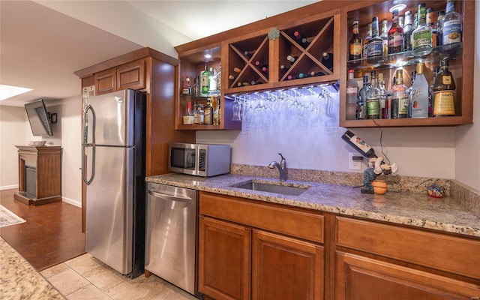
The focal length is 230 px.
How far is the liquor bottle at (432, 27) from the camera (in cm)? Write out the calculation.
Edges: (428, 8), (435, 46)
Actual span ≈ 23.5 cm
Span in pixels = √((435 − 428)² + (46 − 8)²) = 39 px
Depth = focal length × actual span / span in pixels = 230 × 23.5 / 39 = 138.6 cm
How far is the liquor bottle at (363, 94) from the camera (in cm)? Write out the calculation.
Edges: (366, 74), (360, 119)
Actual span ≈ 31.5 cm
Span in pixels = √((366 − 360)² + (119 − 74)²) = 45 px
Depth = focal length × actual span / span in pixels = 230 × 31.5 / 45 = 161.0 cm
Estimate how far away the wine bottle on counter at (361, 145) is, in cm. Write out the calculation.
Edges: (344, 132), (375, 157)
Actual span ≈ 29.6 cm
Span in pixels = √((375 − 344)² + (157 − 132)²) = 40 px
Depth = focal length × actual span / span in pixels = 230 × 29.6 / 40 = 170.2 cm
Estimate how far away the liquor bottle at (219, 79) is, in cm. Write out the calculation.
Edges: (219, 65), (218, 90)
Actual span ≈ 25.2 cm
Span in pixels = √((219 − 218)² + (90 − 65)²) = 25 px
Depth = focal length × actual span / span in pixels = 230 × 25.2 / 25 = 231.8 cm
